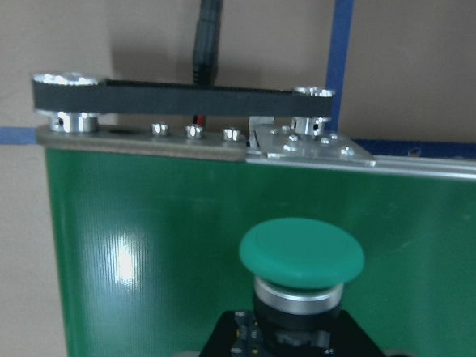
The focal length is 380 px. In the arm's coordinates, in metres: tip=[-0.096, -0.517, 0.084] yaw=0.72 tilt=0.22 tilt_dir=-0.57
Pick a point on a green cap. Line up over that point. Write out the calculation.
Green cap: pixel (295, 252)
Where the gripper would land: (279, 308)
Offset right in the picture ≈ 0.000 m
Offset up in the picture ≈ 0.049 m
Picture right, in the arm's axes = (cos(yaw), sin(yaw)) = (cos(0.72), sin(0.72)) = (0.752, 0.659)
Picture up, in the arm's axes = (-sin(yaw), cos(yaw)) = (-0.659, 0.752)
Move = offset right × picture right + offset up × picture up = 0.000 × (0.752, 0.659) + 0.049 × (-0.659, 0.752) = (-0.032, 0.037) m
Goal = tip + move = (-0.096, -0.517) + (-0.032, 0.037) = (-0.128, -0.480) m
Length of the move = √((-0.032)² + 0.037²) = 0.049 m
Lined up already (within 0.02 m)? 0.049 ≥ 0.02, so no
